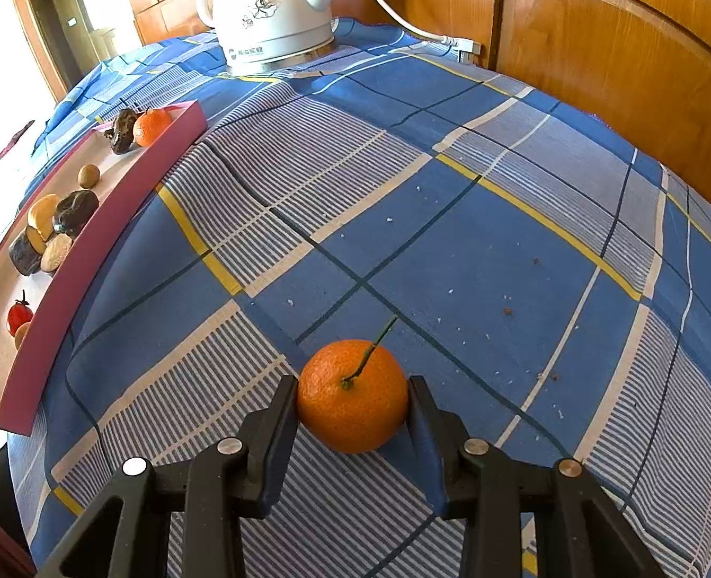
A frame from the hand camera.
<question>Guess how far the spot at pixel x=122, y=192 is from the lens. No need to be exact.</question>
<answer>0.18m</answer>
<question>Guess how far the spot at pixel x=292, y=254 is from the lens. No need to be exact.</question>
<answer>0.17m</answer>
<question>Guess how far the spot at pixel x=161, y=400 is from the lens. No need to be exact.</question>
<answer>0.13m</answer>
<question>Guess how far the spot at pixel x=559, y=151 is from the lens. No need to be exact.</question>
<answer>0.21m</answer>
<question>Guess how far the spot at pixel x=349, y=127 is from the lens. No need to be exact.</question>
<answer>0.23m</answer>
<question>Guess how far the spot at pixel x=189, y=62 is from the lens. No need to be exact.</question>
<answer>0.38m</answer>
